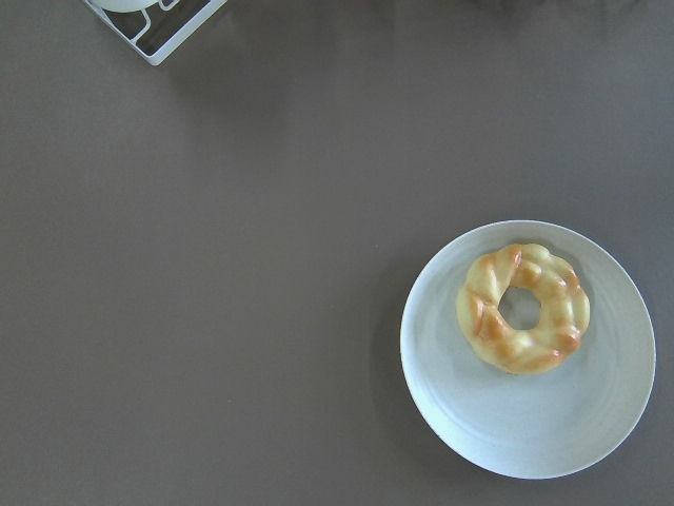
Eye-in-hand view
Planning a pinch grasp on the donut: how wide is it? Tell me briefly.
Best guess: 10.0 centimeters.

